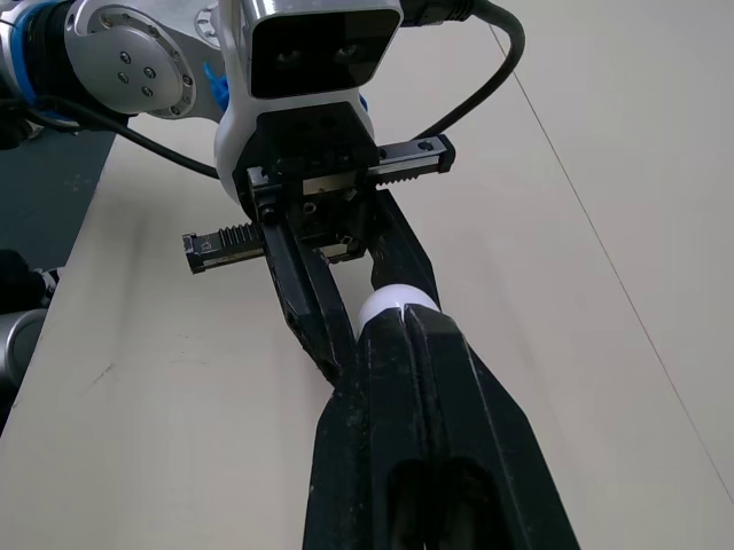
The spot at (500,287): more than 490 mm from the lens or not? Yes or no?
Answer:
No.
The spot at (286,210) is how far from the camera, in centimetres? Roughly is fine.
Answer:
15 cm.
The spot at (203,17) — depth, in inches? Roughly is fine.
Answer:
8 in.
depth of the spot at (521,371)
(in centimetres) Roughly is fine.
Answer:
27 cm.
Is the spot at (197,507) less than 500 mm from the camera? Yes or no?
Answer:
Yes.
